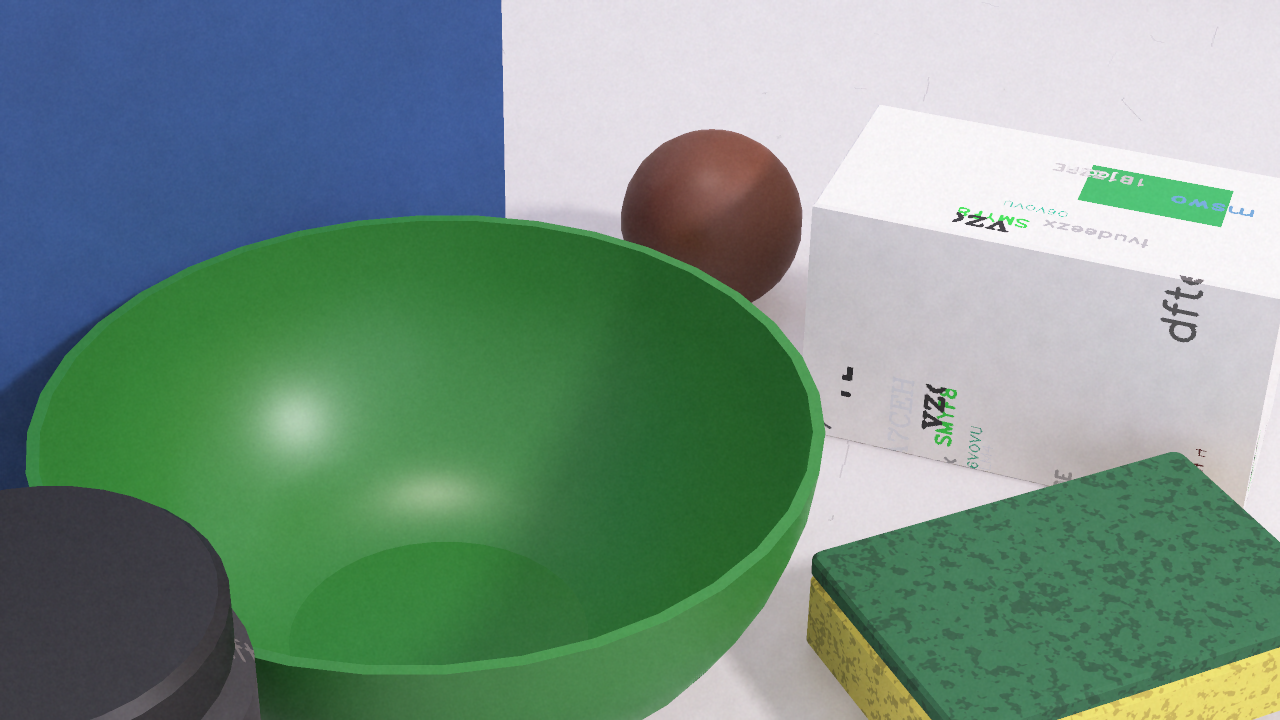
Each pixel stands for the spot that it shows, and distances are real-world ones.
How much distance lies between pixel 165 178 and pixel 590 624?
159 millimetres

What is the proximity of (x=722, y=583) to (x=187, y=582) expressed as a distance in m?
0.130

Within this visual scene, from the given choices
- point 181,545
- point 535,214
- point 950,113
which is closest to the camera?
point 181,545

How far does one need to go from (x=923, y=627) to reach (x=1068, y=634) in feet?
0.115

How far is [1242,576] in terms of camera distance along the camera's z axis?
58.2cm

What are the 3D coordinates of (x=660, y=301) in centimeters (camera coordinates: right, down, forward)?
(0.5, -1.6, 62.5)

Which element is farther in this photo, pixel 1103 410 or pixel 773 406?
pixel 1103 410

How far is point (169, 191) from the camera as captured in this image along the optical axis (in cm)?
60.1

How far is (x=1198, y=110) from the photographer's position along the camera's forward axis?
2.811 ft

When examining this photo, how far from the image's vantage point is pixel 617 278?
2.069 ft

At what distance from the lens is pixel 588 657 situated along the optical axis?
49.0cm

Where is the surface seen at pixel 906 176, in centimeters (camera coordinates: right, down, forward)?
(7.5, -5.2, 65.4)

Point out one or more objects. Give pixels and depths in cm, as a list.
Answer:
- bowl (456, 461): 64.3 cm

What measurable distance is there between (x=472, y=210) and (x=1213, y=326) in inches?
8.44

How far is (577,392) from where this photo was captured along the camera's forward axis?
2.102 ft

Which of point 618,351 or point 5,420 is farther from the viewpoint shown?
point 618,351

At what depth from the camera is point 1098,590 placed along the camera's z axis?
1.891 feet

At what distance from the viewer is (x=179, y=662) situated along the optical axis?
16.04 inches
